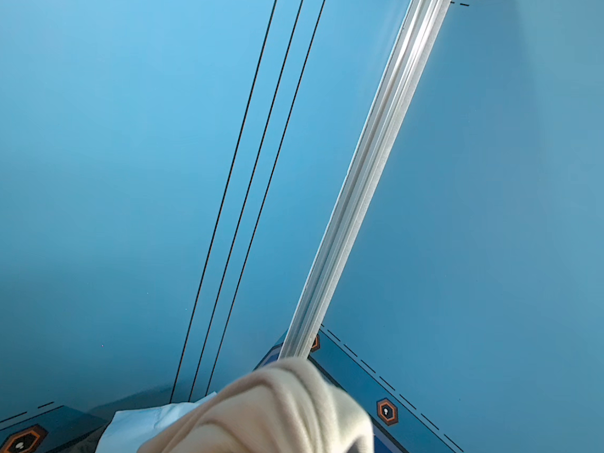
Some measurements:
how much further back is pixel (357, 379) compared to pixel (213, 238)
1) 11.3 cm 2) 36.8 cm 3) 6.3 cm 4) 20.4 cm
4
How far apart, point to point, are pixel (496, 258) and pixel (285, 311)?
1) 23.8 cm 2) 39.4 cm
2
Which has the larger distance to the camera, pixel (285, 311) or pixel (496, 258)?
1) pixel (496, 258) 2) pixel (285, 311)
2
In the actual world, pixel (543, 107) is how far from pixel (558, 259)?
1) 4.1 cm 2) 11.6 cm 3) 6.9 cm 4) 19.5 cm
4
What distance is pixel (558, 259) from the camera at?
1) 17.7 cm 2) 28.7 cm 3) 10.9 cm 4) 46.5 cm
4
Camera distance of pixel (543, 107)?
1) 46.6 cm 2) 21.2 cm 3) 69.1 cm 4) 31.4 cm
1
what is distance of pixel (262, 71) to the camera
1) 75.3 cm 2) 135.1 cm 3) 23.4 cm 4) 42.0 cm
4
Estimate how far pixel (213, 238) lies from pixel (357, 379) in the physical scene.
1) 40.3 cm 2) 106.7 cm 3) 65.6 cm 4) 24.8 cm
1
